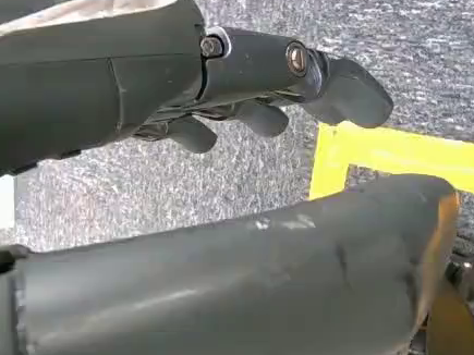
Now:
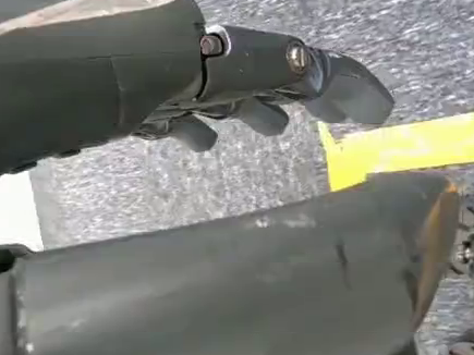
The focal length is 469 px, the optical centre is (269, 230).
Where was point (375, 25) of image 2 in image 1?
[400, 23]
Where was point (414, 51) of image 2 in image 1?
[431, 62]
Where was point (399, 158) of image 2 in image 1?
[385, 161]
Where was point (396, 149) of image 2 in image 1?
[384, 151]
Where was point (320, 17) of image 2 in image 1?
out of view
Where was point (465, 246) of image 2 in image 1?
hidden
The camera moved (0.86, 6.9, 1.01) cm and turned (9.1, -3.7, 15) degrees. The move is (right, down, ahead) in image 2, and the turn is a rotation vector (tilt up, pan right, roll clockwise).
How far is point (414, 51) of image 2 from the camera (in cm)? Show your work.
Same point in image 1: (431, 62)
Lens distortion: small
Without the rotation = (431, 62) rotated by (-9.1, 3.7, -15) degrees = (418, 100)
Shift in y = 100 − 51 = 49 px
Pixels from centre = 100 − 230 = -130 px
Depth = (focal length × move down − pixels from centre × move ahead) ÷ shift = (469 × 6.9 − (-130) × 1.01) ÷ 49 = (3236.1 − (-131.3)) ÷ 49 = 3367.4 ÷ 49 = 68.7 cm
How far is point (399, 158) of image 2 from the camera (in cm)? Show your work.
Same point in image 1: (385, 161)
Lens distortion: small
Without the rotation = (385, 161) rotated by (-9.1, 3.7, -15) degrees = (403, 203)
Shift in y = 203 − 158 = 45 px
Pixels from centre = 203 − 230 = -27 px
Depth = (focal length × move down − pixels from centre × move ahead) ÷ shift = (469 × 6.9 − (-27) × 1.01) ÷ 45 = (3236.1 − (-27.27)) ÷ 45 = 3263.37 ÷ 45 = 72.5 cm
